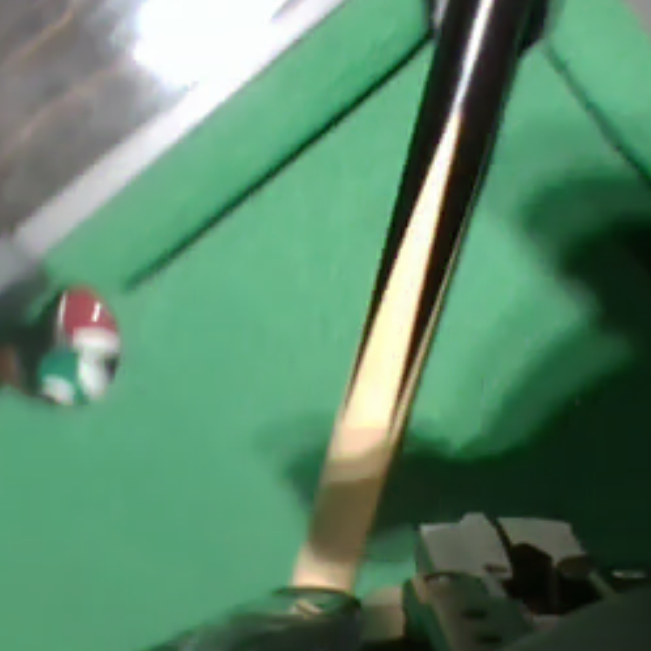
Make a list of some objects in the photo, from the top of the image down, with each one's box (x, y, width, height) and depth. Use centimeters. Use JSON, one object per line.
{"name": "red green billiard ball", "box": [55, 288, 65, 73], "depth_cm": 33.3}
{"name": "red green billiard ball", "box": [37, 348, 75, 57], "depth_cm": 32.6}

